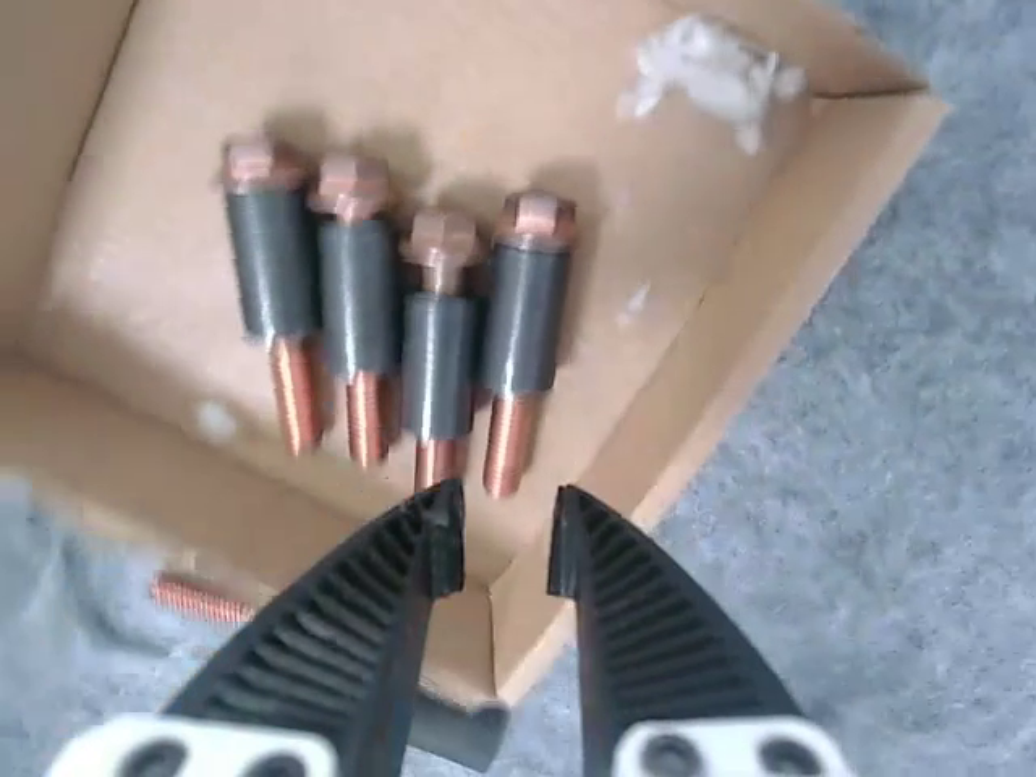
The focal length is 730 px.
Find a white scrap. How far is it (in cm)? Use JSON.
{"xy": [704, 67], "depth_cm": 15.2}
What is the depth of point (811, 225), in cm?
13.9
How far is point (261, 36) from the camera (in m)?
0.16
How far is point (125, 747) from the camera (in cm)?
7.0
